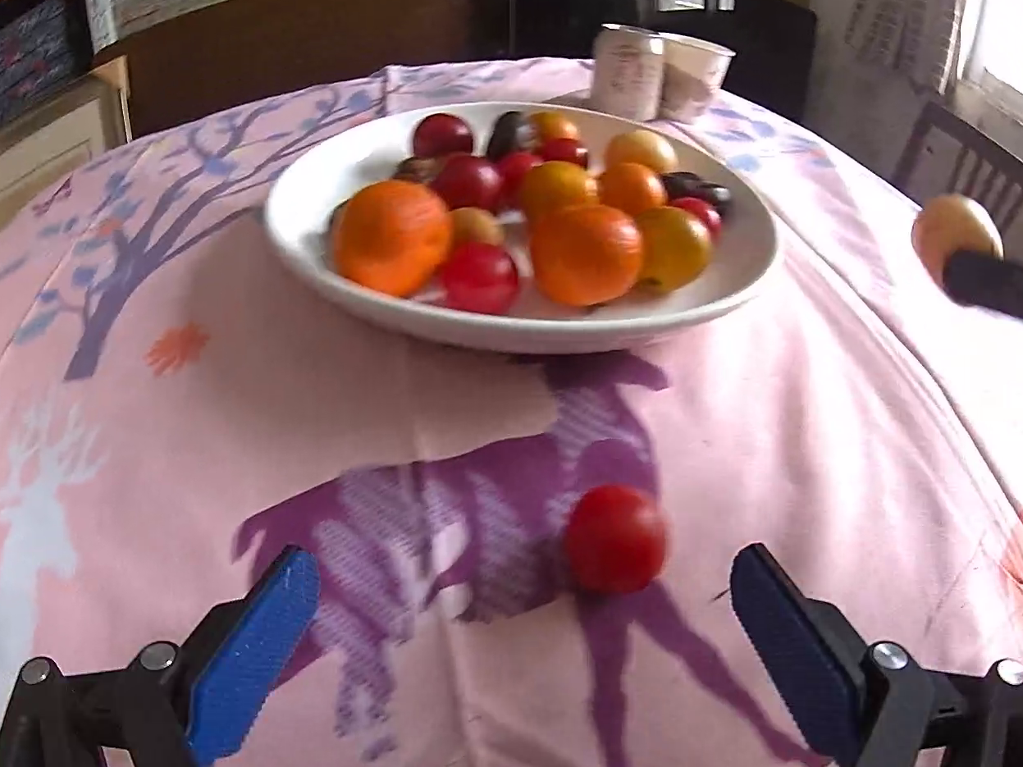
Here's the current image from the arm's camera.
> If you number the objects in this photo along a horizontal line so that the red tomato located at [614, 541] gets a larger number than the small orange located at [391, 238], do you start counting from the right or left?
left
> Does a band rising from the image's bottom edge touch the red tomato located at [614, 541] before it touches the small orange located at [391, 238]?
yes
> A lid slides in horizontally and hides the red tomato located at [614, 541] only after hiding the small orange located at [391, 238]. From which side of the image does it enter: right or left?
left
